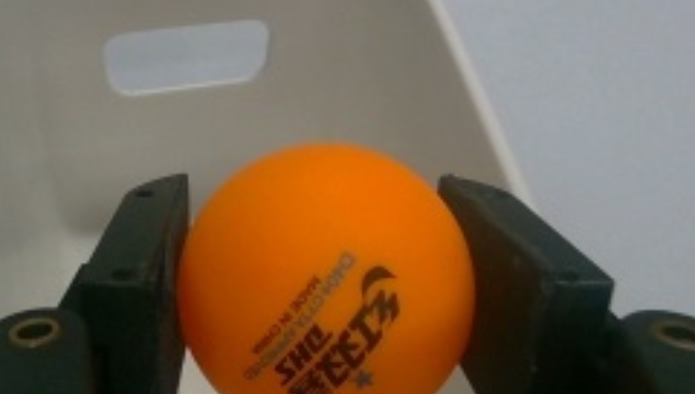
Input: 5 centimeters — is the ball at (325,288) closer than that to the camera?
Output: No.
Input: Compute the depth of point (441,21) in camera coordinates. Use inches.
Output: The depth of point (441,21) is 5.2 inches.
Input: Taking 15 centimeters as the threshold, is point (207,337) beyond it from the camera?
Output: No.
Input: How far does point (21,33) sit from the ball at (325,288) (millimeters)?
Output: Straight-line distance, the ball at (325,288) to point (21,33): 96 millimeters.
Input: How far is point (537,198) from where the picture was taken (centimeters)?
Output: From where the picture was taken, point (537,198) is about 23.9 centimeters away.
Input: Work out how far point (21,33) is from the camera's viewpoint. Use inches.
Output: Seen from the camera, point (21,33) lies at a depth of 5.1 inches.
